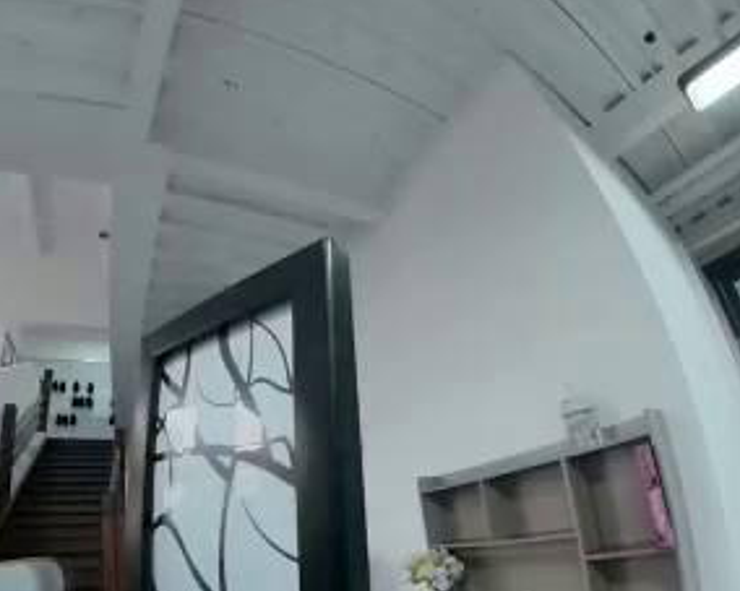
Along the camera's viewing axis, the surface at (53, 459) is 4.34 metres out.
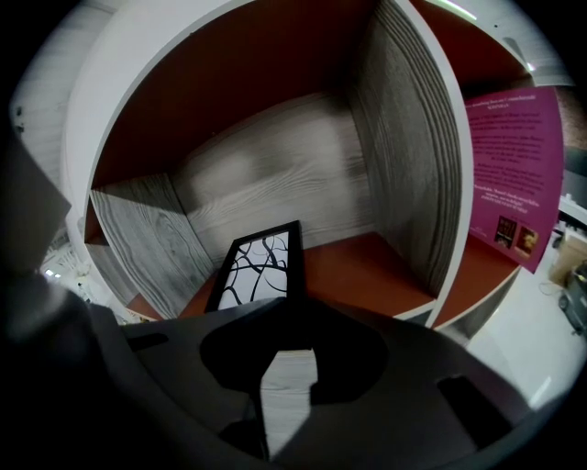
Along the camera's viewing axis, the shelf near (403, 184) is 0.10 metres out.
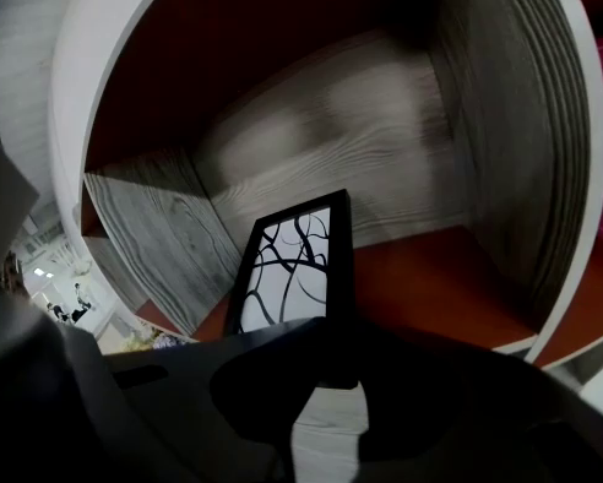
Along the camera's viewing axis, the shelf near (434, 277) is 0.11 metres out.
